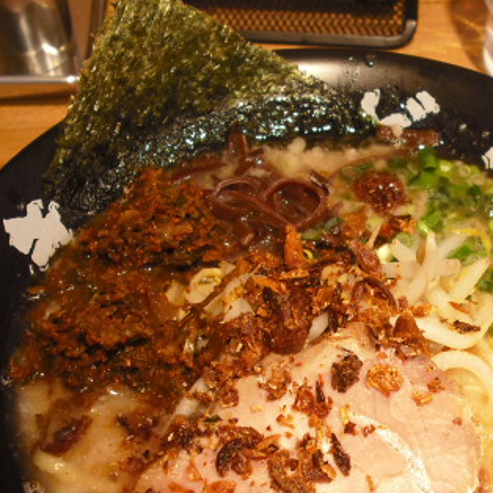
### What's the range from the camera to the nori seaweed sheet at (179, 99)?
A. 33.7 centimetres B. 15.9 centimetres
A.

